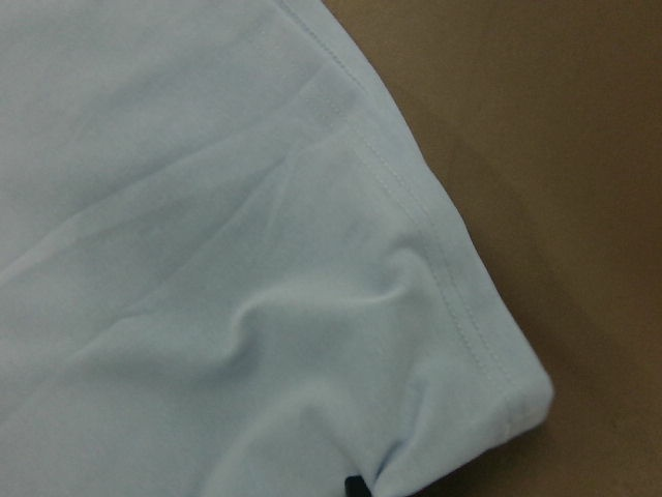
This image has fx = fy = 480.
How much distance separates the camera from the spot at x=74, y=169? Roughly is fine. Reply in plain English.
The camera is separated from the spot at x=74, y=169 by 0.23 m.
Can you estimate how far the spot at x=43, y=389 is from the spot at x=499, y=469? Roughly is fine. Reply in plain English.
The segment joining the spot at x=499, y=469 and the spot at x=43, y=389 has a length of 0.21 m.
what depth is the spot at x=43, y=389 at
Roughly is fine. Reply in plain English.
The spot at x=43, y=389 has a depth from the camera of 0.22 m.
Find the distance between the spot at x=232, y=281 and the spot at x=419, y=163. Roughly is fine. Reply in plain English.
The actual distance between the spot at x=232, y=281 and the spot at x=419, y=163 is close to 0.10 m.
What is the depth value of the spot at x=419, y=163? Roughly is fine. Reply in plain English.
The photo places the spot at x=419, y=163 at a depth of 0.20 m.
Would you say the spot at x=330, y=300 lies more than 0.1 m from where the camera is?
yes
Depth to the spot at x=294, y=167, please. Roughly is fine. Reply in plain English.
The spot at x=294, y=167 appears at a camera distance of 0.21 m.
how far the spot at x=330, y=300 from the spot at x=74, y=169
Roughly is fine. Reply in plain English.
The distance from the spot at x=330, y=300 to the spot at x=74, y=169 is 0.14 m.
